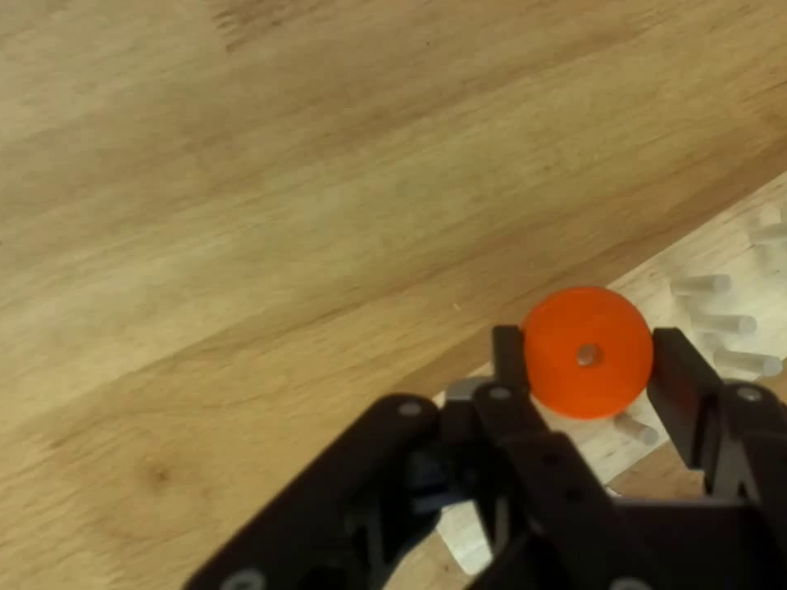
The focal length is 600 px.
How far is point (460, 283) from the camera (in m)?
0.20
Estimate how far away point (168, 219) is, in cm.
18.6
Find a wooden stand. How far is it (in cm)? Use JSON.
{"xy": [770, 270], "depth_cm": 20.3}
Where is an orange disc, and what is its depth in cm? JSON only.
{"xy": [557, 385], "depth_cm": 16.3}
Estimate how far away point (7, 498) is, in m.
0.18
